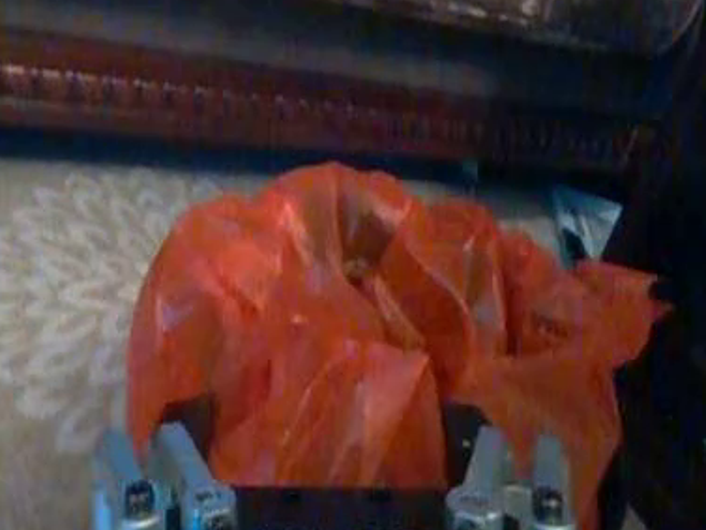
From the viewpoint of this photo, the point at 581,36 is 978 mm away.
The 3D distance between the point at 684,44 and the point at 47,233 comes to 1125 mm.
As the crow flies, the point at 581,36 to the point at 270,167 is 513 mm.
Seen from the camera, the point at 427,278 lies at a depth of 334 mm.
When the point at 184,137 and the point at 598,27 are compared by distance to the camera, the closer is the point at 184,137.
